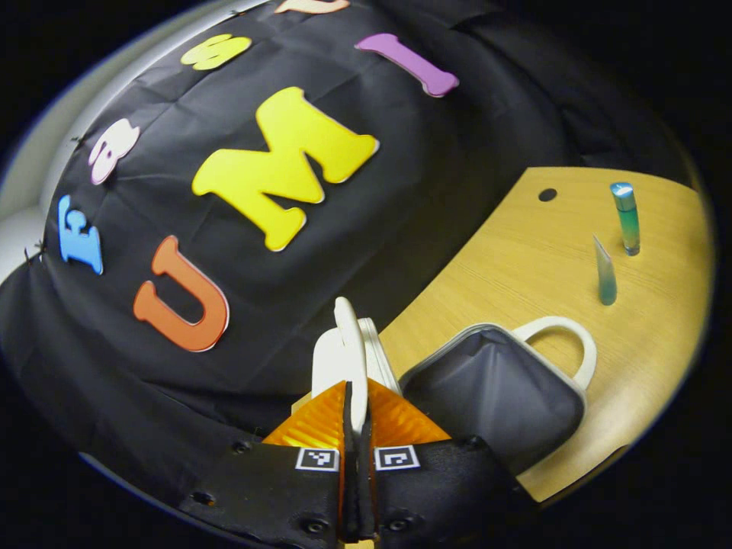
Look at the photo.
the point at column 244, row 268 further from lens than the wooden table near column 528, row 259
Yes.
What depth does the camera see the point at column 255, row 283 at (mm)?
About 516 mm.
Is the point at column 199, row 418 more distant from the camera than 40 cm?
Yes.
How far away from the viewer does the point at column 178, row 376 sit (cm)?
About 53.8 cm.
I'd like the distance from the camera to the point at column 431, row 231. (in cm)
About 53.6 cm.
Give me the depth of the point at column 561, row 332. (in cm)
About 25.8 cm.
